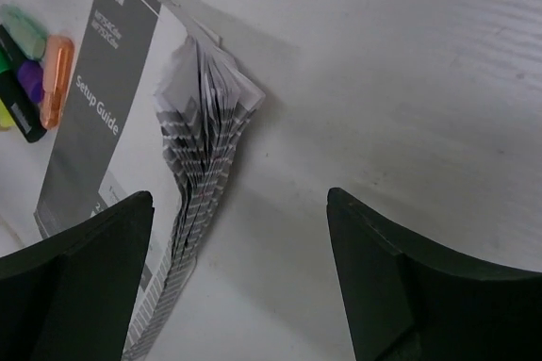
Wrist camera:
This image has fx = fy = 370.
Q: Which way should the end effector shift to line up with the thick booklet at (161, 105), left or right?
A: That's left.
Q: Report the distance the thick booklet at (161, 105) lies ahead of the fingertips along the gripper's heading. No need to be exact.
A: The thick booklet at (161, 105) is 0.04 meters ahead.
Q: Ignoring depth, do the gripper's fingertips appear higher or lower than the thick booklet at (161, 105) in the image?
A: In the image, the gripper's fingertips appear lower than the thick booklet at (161, 105).
